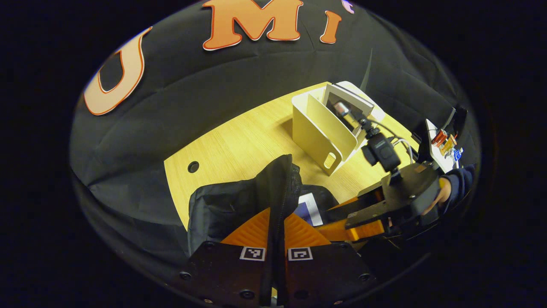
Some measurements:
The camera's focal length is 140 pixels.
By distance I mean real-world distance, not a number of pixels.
### Point x=156, y=157 from point x=357, y=165, distance?
84.2 cm

### How far would I have to move to get from point x=298, y=123 to point x=162, y=106 in a straight line?
46.2 cm

### what depth is point x=156, y=157 at
44.6 cm

### Tell me the distance from the viewpoint to point x=298, y=123.
41.5 cm

### How far is point x=239, y=149 from me, looking through this camera?
51.4 cm

